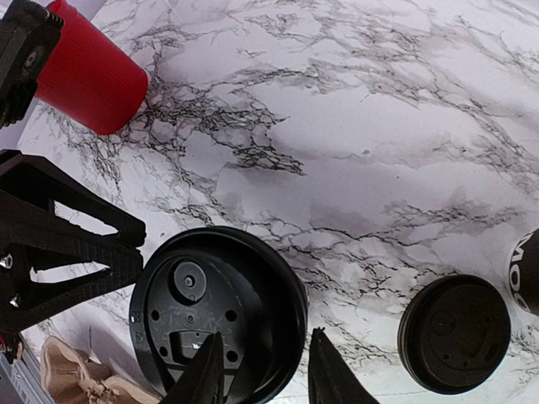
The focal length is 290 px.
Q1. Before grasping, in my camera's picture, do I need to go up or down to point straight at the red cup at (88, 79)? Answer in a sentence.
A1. In my own camera frame, to point at the red cup at (88, 79) I have to go up.

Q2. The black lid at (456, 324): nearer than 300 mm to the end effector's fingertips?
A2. Yes.

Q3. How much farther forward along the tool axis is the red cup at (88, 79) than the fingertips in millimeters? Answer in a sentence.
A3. The axial distance from the jaws to the red cup at (88, 79) is 220 mm.

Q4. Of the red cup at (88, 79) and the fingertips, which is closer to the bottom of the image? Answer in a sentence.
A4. The fingertips are closer to the bottom edge than the red cup at (88, 79).

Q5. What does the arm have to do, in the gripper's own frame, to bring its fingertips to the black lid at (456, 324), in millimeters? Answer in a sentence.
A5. The fingertips will meet the black lid at (456, 324) after a gripper-frame move of 129 mm to the right, 55 mm down and 39 mm forward.

